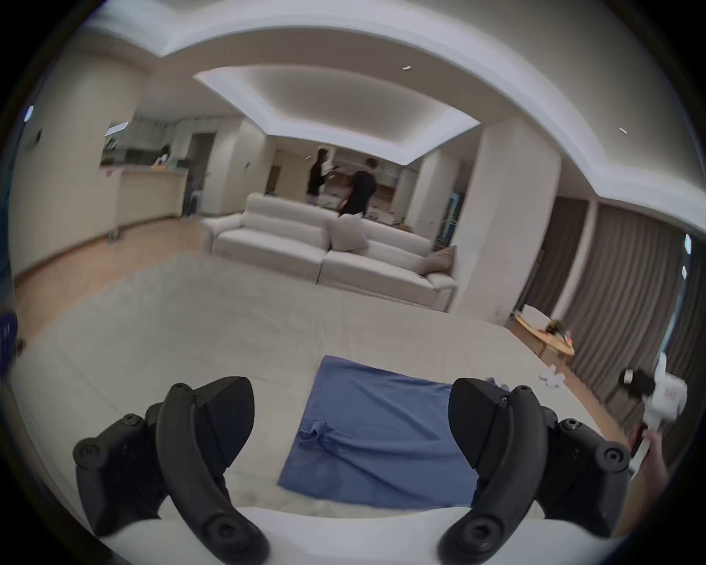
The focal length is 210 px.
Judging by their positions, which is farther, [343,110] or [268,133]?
[268,133]

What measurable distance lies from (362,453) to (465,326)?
37.93 inches

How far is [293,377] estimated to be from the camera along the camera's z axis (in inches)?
18.45

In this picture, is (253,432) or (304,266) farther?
(304,266)

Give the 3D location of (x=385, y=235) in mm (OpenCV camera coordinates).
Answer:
(393, -577, 2452)

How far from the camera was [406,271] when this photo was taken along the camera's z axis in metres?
2.31

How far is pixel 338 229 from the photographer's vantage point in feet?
7.49

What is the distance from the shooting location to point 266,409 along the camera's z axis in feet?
1.17

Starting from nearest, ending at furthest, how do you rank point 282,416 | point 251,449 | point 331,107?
point 251,449
point 282,416
point 331,107

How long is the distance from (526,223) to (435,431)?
2.20 metres

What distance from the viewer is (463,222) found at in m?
2.07

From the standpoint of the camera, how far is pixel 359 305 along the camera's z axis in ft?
3.26

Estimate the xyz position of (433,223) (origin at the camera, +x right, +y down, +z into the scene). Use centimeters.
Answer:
(148.5, -112.2, 359.3)

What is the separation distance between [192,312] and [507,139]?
2642 mm

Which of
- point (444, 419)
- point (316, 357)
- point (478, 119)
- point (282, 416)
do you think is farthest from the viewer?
point (478, 119)

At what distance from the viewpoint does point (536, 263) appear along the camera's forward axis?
9.062 ft

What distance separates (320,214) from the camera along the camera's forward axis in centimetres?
235.6

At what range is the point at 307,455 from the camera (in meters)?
0.29

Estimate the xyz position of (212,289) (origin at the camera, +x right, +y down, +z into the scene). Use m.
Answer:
(-0.576, 0.025, 0.730)

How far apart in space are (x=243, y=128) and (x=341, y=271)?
14.486 ft

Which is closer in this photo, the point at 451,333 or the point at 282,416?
the point at 282,416

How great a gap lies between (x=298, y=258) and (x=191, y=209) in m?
4.08

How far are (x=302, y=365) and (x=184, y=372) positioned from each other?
0.30m
